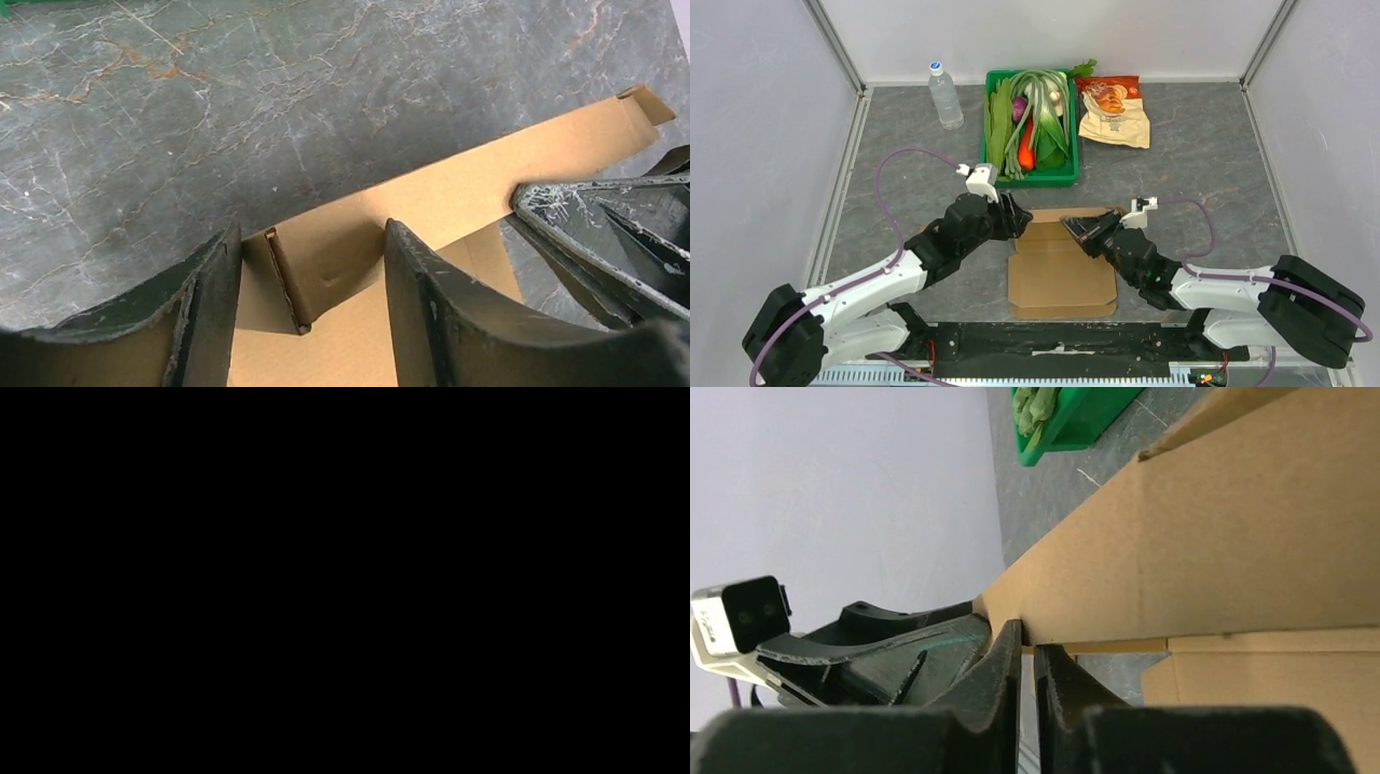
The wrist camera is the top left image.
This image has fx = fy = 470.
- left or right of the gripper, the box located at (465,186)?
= right
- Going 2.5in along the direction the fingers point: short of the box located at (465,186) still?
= No
